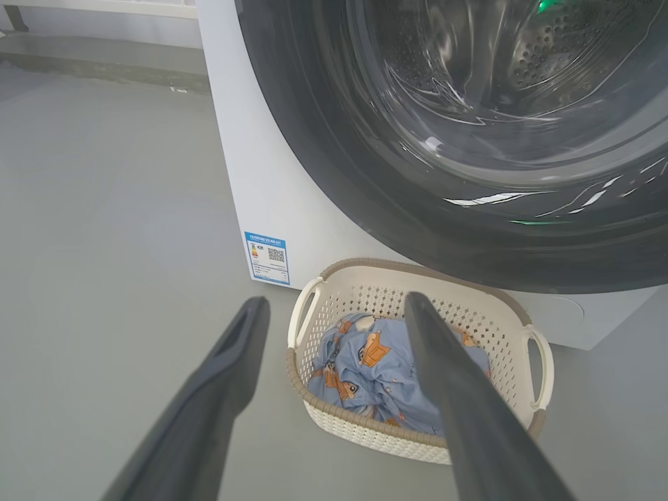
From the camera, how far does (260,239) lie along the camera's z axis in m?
0.514

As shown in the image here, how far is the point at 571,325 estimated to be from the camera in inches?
19.29

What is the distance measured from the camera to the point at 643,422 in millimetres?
464

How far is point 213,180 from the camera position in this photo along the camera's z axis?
2.740ft

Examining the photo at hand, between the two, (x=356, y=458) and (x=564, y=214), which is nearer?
(x=564, y=214)

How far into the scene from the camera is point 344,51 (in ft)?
1.020

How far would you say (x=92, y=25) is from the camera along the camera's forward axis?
4.037 ft

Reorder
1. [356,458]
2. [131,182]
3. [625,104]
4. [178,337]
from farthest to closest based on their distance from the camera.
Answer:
1. [131,182]
2. [178,337]
3. [356,458]
4. [625,104]

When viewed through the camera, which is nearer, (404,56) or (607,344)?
(404,56)

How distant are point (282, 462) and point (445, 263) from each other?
31.0 centimetres

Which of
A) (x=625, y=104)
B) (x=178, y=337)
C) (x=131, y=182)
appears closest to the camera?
(x=625, y=104)

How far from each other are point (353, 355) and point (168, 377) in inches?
10.38

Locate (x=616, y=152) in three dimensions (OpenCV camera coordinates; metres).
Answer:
(0.257, -0.090, 0.299)

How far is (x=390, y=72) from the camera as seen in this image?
0.337 m

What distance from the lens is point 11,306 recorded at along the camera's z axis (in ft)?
1.852

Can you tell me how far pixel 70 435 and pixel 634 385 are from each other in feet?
2.597

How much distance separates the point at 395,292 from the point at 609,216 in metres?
0.273

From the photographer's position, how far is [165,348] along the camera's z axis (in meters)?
0.527

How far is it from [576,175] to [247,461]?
48.3 cm

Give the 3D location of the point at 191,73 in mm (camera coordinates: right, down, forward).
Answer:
(-467, -577, 1117)

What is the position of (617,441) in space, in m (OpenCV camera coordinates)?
(0.382, 0.259, 0.446)

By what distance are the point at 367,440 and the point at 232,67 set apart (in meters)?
0.429

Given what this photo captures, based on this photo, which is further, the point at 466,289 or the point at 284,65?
the point at 466,289
